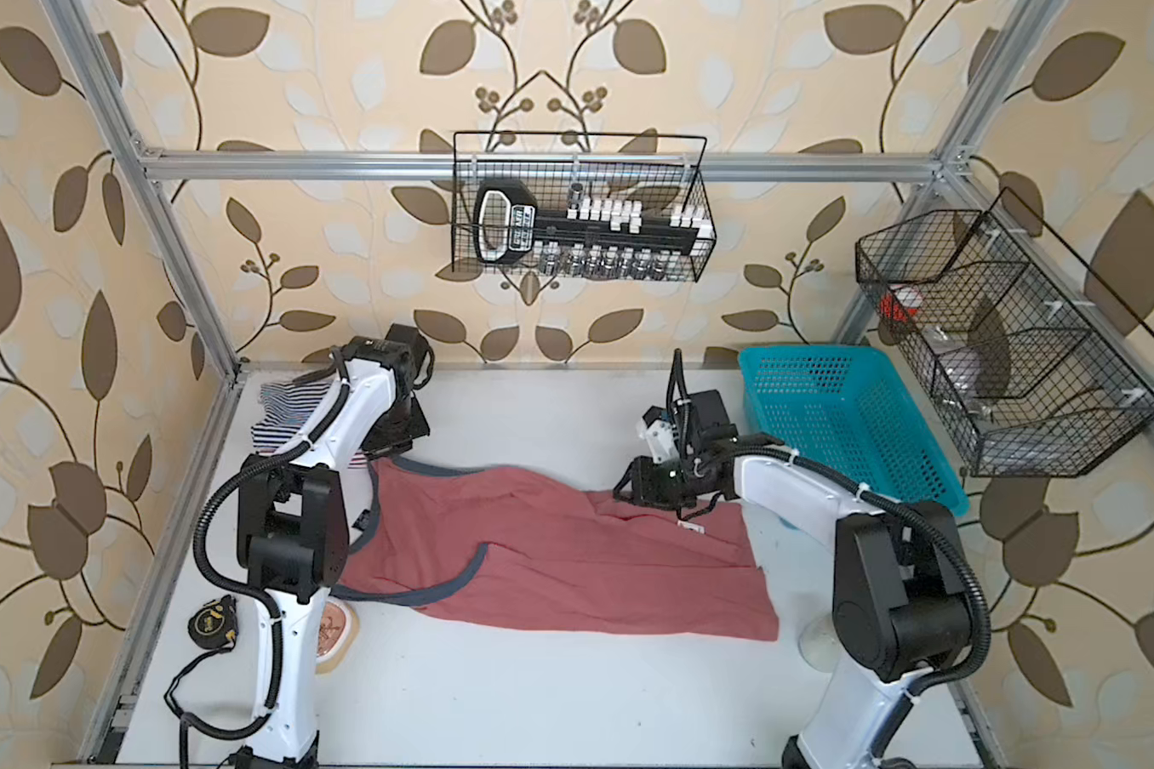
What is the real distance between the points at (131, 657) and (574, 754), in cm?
65.5
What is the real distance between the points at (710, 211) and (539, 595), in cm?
59.8
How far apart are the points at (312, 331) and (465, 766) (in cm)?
80.9
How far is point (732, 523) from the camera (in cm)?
99.6
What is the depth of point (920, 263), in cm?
99.0
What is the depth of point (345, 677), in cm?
88.0
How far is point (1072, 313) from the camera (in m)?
0.705
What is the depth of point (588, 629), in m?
0.903
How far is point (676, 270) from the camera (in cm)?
89.8
